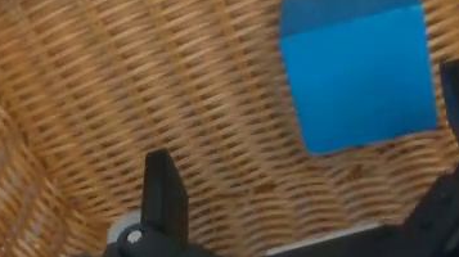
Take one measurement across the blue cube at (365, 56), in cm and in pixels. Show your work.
Real size ≈ 4.9 cm
Opposite edges: (287, 74), (425, 44)
Size in pixels = √((425 - 287)² + (74 - 44)²) = 141 px
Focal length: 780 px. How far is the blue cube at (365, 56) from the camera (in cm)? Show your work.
Distance from the camera = focal length · real size / size in pixels = 780 · 4.9 / 141 = 27.1 cm
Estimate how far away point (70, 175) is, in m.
0.382
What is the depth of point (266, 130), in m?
0.358
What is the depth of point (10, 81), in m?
0.355
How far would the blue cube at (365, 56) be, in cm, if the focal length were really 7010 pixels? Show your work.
Distance from the camera = focal length · real size / size in pixels = 7010 · 4.9 / 141 = 243.6 cm
